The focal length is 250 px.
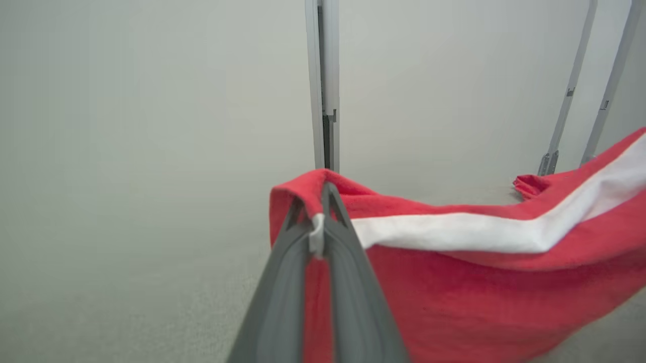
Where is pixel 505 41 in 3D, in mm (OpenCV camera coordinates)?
(596, -429, 758)

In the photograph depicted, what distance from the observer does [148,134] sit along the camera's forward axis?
1.671 ft

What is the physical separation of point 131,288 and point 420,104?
77.9 centimetres

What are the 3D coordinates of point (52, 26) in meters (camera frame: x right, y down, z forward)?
(-0.466, -0.258, 0.394)

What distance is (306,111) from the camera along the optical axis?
0.613 m

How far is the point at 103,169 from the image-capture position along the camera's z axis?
500 millimetres

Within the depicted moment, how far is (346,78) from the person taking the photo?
627 mm

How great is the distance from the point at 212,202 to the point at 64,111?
0.334 metres

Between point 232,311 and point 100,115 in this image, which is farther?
point 100,115

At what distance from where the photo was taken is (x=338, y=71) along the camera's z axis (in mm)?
614

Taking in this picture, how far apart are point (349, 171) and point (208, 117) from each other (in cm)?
40.2

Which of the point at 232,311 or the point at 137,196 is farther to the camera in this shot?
the point at 137,196

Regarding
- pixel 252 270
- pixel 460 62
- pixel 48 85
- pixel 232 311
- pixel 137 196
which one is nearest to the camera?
pixel 232 311

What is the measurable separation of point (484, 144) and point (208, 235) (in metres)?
0.971

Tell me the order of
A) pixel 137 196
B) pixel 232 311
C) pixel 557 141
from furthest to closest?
pixel 557 141, pixel 137 196, pixel 232 311

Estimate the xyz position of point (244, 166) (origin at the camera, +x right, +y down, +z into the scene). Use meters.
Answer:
(-0.189, -0.019, 0.606)

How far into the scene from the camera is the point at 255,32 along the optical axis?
1.681 ft

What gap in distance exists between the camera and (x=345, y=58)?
607mm

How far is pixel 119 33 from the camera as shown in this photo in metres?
0.434

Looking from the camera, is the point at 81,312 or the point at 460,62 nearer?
the point at 81,312

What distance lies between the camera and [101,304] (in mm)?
288

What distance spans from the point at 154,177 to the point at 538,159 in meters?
1.434

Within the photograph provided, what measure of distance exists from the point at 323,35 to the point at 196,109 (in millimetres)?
338
